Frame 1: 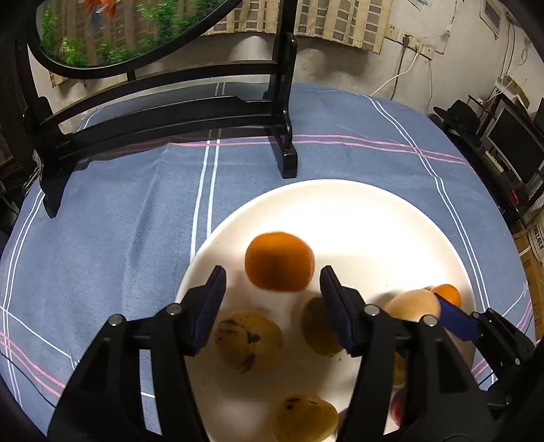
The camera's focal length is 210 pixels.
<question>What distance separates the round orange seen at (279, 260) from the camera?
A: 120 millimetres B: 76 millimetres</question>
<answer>A</answer>
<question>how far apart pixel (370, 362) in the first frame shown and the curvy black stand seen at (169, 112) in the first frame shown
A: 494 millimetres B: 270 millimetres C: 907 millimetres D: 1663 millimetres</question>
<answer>B</answer>
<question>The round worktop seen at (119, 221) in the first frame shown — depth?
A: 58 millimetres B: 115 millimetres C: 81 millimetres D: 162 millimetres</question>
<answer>D</answer>
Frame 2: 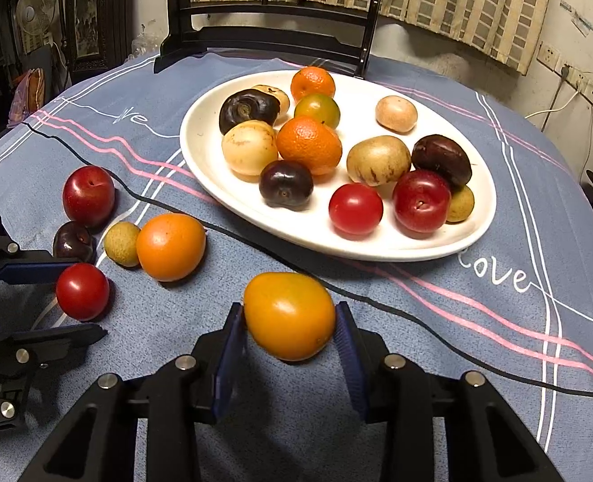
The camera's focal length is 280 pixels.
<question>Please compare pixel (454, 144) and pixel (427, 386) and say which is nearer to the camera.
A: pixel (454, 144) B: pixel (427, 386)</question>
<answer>B</answer>
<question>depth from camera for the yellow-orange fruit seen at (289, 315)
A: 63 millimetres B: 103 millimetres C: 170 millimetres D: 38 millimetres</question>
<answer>B</answer>
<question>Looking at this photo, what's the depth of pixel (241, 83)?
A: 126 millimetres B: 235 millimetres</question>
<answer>B</answer>
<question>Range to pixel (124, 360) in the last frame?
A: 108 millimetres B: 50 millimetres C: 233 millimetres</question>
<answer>A</answer>
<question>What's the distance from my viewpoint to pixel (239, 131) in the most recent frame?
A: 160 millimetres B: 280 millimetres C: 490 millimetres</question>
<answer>A</answer>
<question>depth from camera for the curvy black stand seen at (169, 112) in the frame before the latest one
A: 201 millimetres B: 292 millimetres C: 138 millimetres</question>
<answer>A</answer>
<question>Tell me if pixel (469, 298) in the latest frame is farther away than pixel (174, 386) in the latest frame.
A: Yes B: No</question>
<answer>A</answer>
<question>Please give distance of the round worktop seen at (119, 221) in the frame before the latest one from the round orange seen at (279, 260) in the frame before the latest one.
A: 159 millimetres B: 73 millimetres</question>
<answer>A</answer>
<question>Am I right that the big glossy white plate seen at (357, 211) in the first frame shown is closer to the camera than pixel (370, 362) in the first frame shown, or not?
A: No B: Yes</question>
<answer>A</answer>
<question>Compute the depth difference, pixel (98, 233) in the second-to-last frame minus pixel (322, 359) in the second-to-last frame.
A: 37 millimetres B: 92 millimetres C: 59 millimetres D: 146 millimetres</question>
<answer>A</answer>
